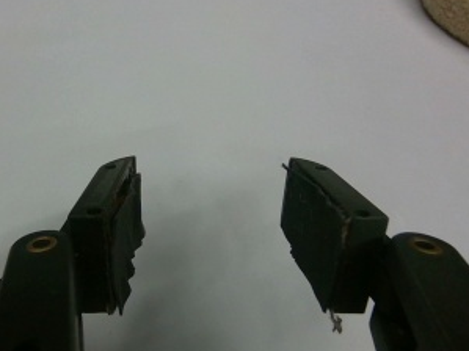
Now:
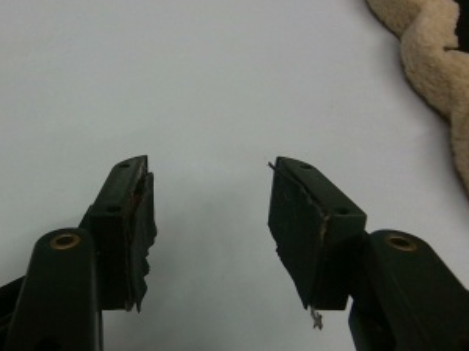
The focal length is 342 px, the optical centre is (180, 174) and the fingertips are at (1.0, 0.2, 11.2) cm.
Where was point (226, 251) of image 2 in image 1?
[240, 249]
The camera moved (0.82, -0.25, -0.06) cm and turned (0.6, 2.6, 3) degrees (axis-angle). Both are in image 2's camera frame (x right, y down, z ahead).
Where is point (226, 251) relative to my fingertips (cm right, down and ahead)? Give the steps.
Same point in image 1: (240, 249)
Lens distortion: small
With the camera's turn undone = (240, 249) rotated by (-0.6, -2.6, -3) degrees = (228, 249)
Shift in x = 228 − 226 = 2 px, too small to triangulate
Depth by eye ≈ 15.1 cm
Right of the camera = (x − centre x) × depth / focal length = (226 − 180) × 15.1 / 342 = 2.0 cm
Down from the camera = (y − centre y) × depth / focal length = (251 − 174) × 15.1 / 342 = 3.4 cm
From the fingertips = (right, down, depth) − fingertips = (2.0, 3.4, 15.1) − (1.0, 0.2, 11.2) = (1.0, 3.2, 3.9) cm
Would closing now pinch that exact spot? no
